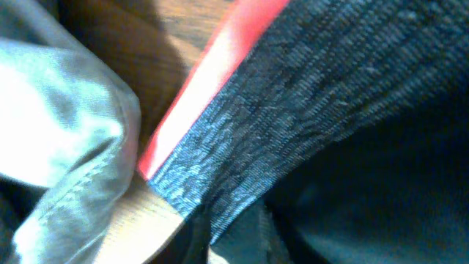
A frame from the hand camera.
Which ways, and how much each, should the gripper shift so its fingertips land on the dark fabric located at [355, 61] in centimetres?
3.3 to the right; 6.1 up; 0.6 back
